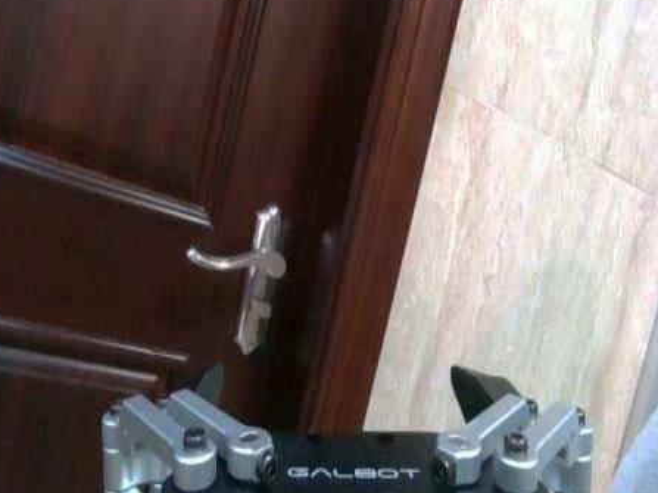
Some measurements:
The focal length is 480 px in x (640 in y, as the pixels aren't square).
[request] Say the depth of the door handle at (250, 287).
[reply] From the lens, the door handle at (250, 287) is about 22.7 inches away.
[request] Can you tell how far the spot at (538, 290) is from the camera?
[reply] From the viewpoint of this photo, the spot at (538, 290) is 25.4 inches away.
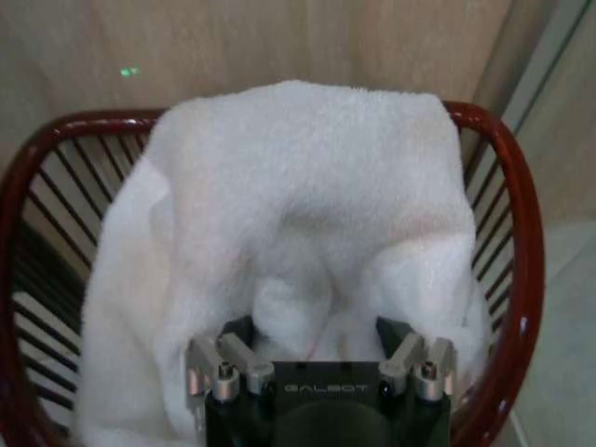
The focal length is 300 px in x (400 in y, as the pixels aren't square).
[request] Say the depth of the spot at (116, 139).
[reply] From the lens, the spot at (116, 139) is about 10.4 inches away.
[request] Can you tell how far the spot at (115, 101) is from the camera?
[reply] From the viewpoint of this photo, the spot at (115, 101) is 10.0 inches away.
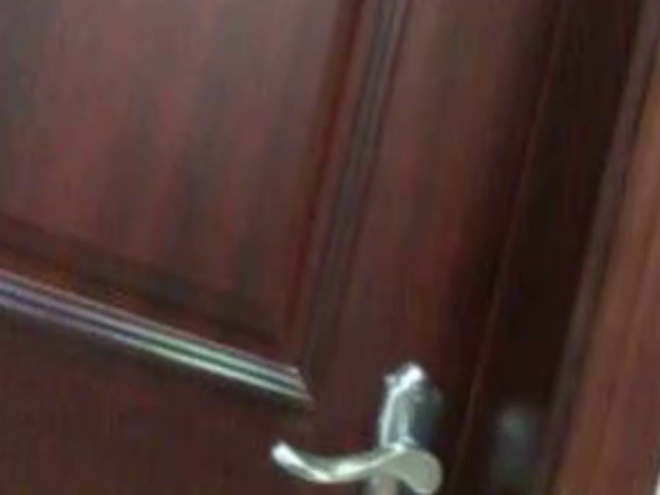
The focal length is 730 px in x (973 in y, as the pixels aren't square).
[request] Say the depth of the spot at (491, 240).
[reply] From the lens, the spot at (491, 240) is about 20.7 inches away.
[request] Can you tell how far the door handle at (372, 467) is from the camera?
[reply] From the viewpoint of this photo, the door handle at (372, 467) is 18.0 inches away.
